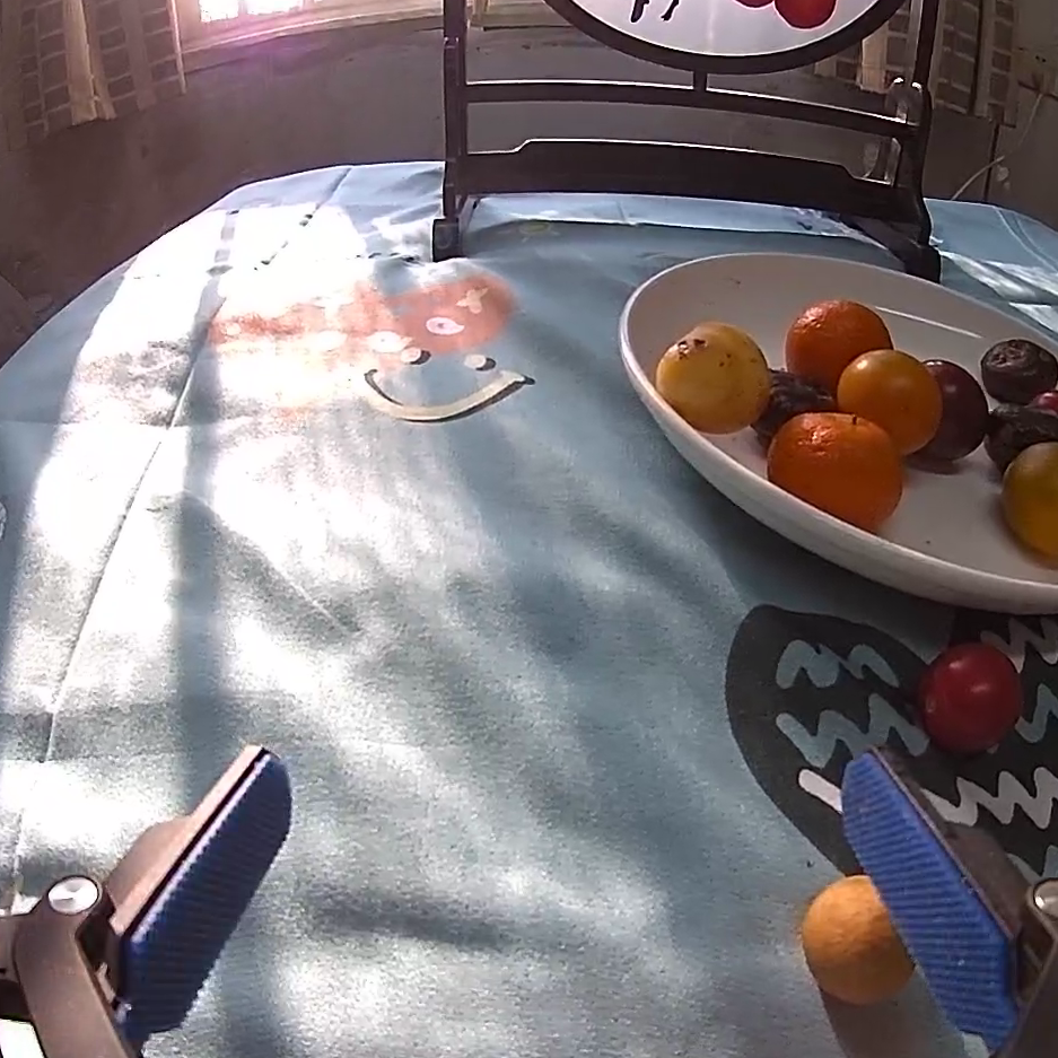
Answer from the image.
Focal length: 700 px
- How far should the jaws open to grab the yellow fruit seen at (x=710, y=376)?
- To fit around the yellow fruit seen at (x=710, y=376), the fingers should spread 1.4 inches.
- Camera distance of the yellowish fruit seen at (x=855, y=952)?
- Relative to the camera, the yellowish fruit seen at (x=855, y=952) sits at a depth of 4.5 inches.
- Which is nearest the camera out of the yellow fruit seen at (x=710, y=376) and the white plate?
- In the depth comparison of the yellow fruit seen at (x=710, y=376) and the white plate, the closer one is the yellow fruit.
